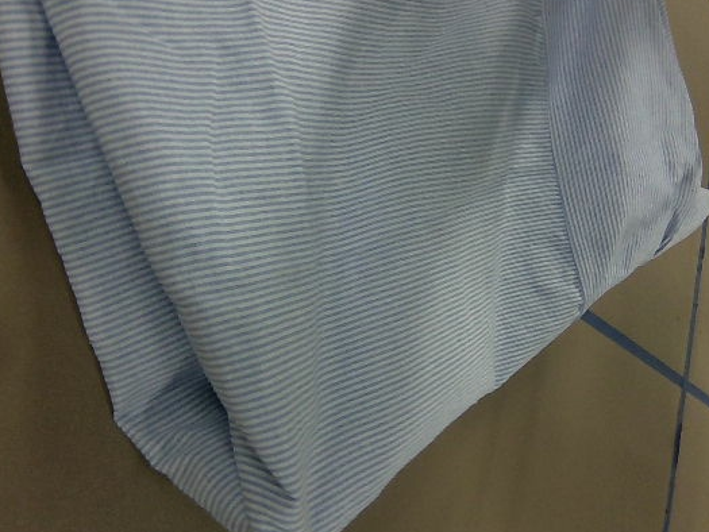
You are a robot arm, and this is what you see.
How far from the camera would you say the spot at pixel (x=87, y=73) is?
Estimated at 19.5 cm.
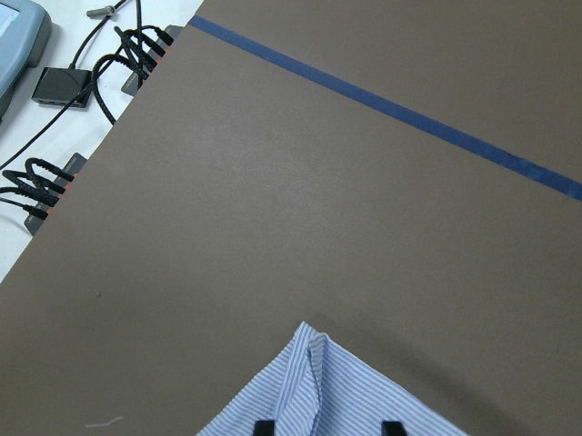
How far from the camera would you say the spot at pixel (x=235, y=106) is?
Estimated at 31.6 cm.
